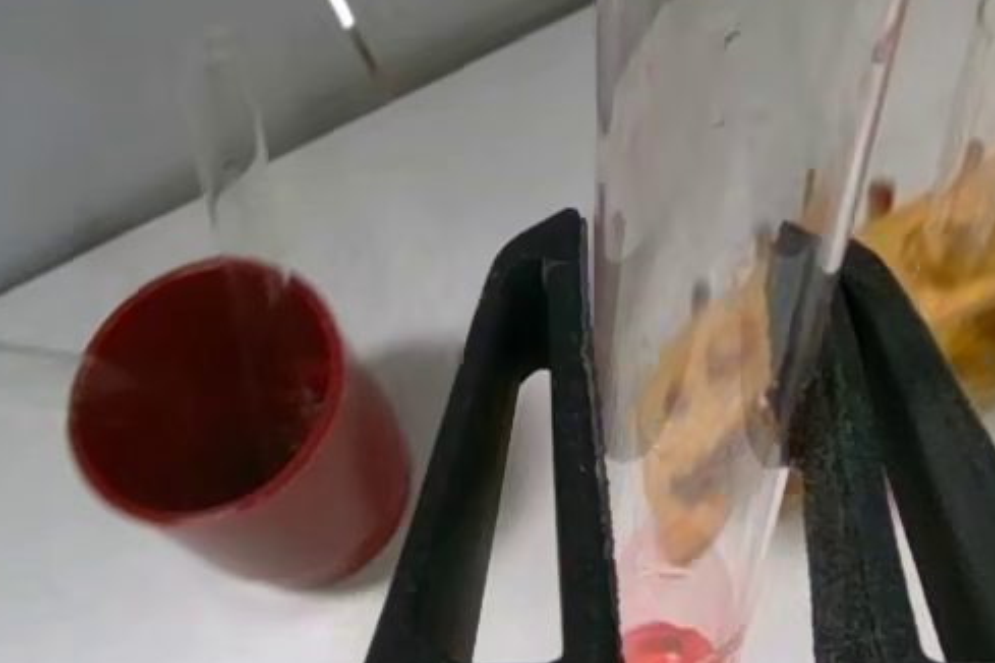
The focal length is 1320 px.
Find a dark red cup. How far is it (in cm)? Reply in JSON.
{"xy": [237, 440], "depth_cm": 41.7}
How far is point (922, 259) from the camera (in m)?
0.344
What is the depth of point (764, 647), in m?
0.396
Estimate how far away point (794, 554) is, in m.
0.407
